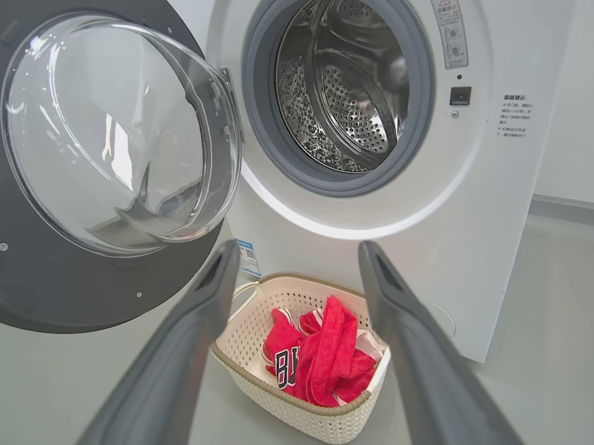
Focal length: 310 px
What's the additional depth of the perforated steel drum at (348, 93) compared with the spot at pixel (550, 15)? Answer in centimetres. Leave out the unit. 56.5
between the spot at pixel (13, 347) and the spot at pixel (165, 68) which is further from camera spot at pixel (13, 347)
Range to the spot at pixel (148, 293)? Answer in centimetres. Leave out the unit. 39.2
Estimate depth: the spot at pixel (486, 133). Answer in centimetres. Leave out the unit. 36.1
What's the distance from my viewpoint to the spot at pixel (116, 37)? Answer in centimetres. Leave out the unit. 32.3
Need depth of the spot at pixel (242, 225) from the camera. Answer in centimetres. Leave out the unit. 72.2
